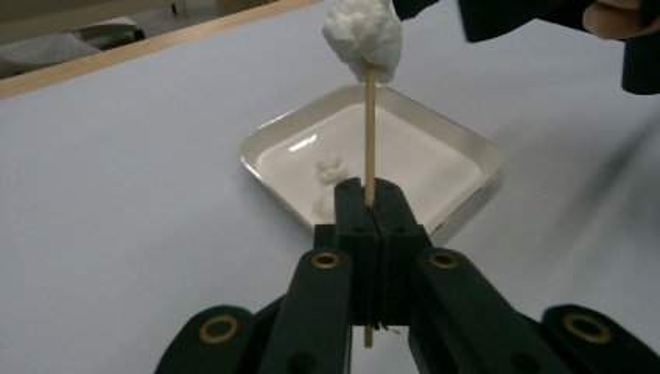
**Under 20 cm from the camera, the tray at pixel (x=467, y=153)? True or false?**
False.

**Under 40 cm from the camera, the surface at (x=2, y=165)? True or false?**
True.

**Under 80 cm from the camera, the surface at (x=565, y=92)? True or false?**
True.

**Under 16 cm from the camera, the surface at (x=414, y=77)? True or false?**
False.

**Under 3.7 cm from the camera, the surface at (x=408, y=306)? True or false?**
False.

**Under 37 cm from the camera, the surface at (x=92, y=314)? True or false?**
True.

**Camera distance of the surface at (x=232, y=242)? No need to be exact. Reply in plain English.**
Roughly 21 cm from the viewpoint.

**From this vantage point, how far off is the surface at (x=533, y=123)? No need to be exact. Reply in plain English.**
Maybe 30 cm.

